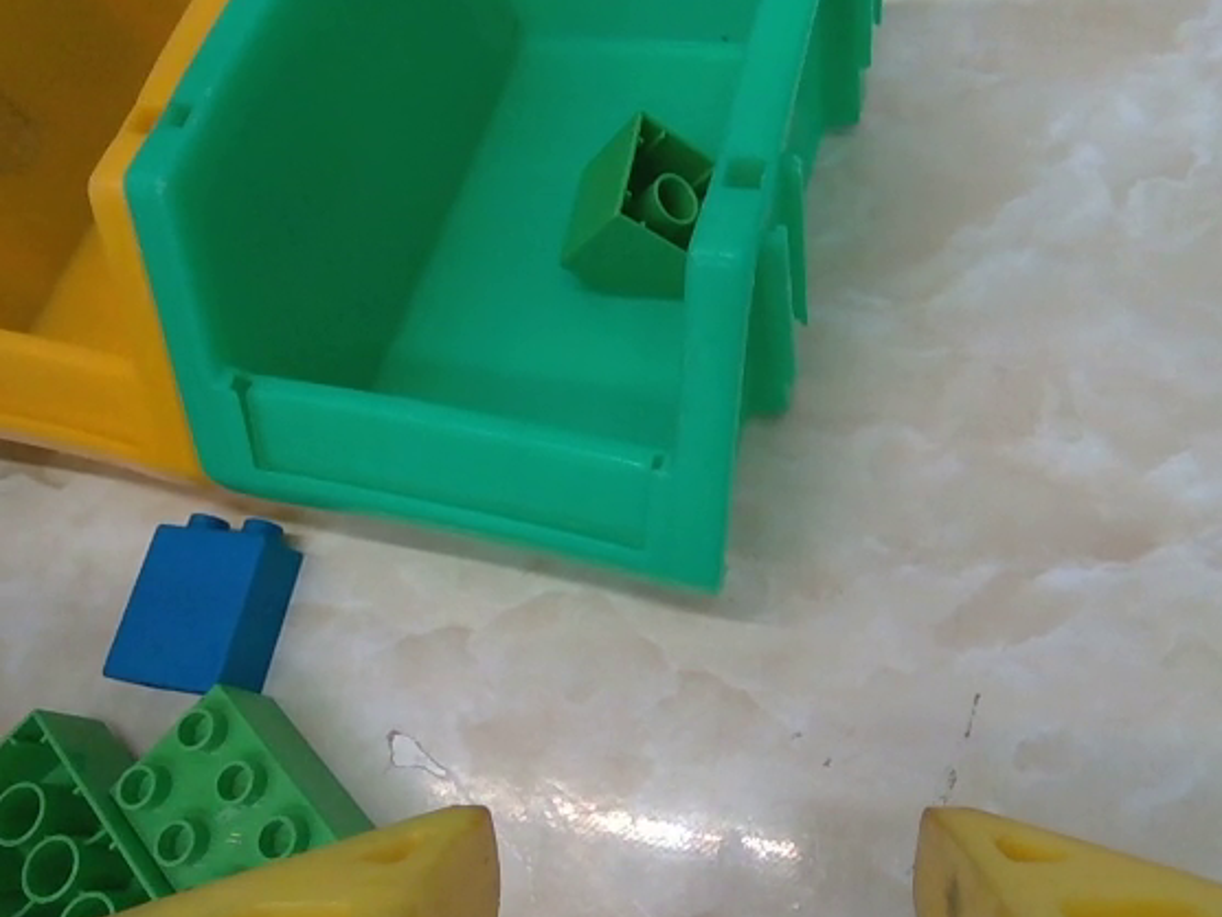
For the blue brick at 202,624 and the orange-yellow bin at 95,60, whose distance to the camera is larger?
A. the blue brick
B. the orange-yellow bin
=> B
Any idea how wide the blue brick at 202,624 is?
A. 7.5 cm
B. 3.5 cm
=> B
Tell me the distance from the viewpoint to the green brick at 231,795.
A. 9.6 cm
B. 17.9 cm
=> B
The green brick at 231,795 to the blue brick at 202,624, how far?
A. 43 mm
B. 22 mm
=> A
